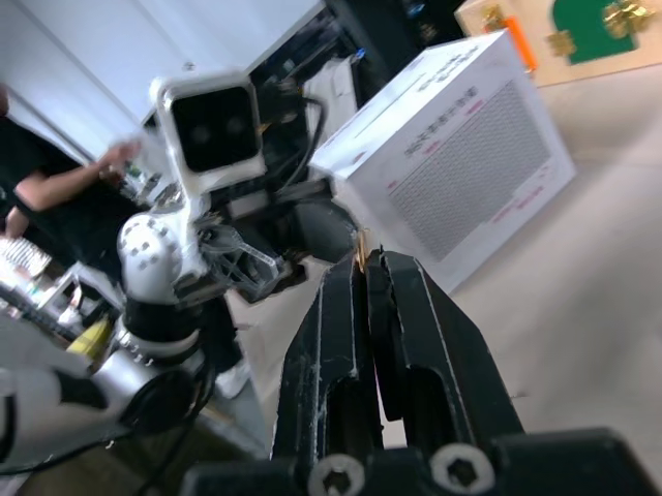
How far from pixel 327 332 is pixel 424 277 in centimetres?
2.3

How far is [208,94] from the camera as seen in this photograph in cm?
19.1

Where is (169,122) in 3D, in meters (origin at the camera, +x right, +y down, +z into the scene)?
(-0.073, -0.058, 0.191)

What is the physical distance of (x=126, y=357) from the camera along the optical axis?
34.4 centimetres

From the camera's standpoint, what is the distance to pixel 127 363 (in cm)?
34.2

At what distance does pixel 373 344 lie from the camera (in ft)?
0.231

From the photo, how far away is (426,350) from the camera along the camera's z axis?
0.063m

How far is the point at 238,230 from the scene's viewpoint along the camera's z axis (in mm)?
189

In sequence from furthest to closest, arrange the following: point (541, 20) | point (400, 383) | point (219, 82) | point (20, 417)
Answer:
1. point (541, 20)
2. point (20, 417)
3. point (219, 82)
4. point (400, 383)

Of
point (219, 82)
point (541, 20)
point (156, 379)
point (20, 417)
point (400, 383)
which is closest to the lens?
point (400, 383)

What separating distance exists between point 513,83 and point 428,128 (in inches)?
2.84

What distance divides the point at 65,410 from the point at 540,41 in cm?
57.1

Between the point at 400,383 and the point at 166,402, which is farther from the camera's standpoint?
the point at 166,402

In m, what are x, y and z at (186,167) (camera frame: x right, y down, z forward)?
(-0.069, -0.040, 0.204)

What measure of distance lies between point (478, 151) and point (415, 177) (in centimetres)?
5.4

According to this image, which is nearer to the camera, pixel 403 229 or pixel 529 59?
pixel 403 229

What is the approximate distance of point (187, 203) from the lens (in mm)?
213

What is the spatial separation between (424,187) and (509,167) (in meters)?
0.072

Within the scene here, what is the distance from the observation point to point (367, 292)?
79mm

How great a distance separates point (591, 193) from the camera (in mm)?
344

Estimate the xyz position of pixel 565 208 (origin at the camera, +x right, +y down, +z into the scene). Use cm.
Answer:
(20.6, -3.4, 34.9)

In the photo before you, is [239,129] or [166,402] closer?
[239,129]

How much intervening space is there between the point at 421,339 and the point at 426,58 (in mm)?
378
